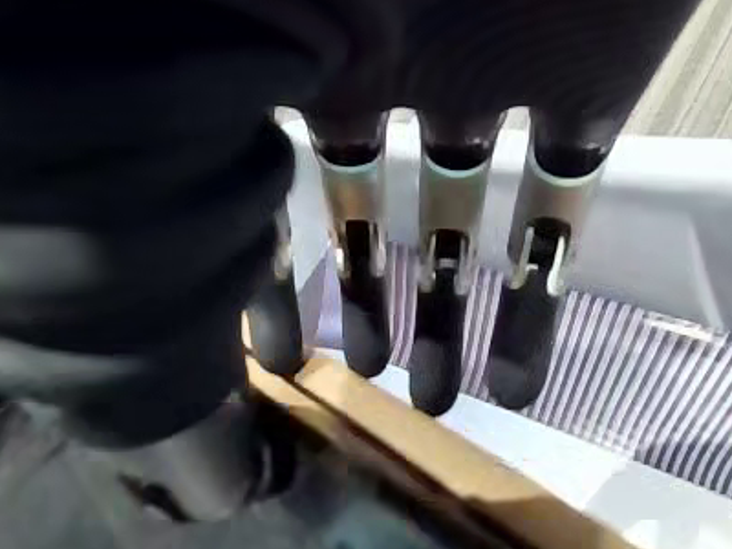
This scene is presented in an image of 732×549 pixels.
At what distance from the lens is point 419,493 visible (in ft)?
0.31

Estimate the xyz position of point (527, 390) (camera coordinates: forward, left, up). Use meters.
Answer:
(0.129, -0.037, -0.027)

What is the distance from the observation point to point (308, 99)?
71 millimetres

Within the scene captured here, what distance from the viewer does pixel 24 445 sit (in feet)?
0.65

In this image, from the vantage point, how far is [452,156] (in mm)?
115

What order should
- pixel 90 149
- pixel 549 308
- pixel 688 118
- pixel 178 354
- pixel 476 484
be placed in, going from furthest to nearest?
1. pixel 688 118
2. pixel 549 308
3. pixel 476 484
4. pixel 178 354
5. pixel 90 149

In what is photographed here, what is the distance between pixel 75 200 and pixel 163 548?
0.332 feet

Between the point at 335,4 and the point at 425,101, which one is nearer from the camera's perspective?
the point at 335,4

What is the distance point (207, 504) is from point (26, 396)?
0.03 m

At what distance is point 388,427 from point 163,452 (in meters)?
0.04

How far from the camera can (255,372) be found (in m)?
0.13

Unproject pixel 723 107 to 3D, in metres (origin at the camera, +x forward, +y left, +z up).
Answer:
(0.710, -0.428, 0.198)

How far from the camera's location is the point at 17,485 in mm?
185

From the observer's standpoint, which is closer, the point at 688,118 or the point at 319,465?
the point at 319,465

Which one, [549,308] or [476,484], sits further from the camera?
[549,308]

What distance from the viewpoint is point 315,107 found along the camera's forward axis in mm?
85

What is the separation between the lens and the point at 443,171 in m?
0.12

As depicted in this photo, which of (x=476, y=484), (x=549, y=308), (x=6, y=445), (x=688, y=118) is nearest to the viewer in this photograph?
(x=476, y=484)

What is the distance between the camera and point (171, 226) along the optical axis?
61 mm

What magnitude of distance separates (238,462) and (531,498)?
54mm

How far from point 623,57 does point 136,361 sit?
7.5cm

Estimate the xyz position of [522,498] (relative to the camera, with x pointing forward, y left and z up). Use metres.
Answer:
(0.103, -0.029, -0.042)

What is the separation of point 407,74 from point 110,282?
4.7cm
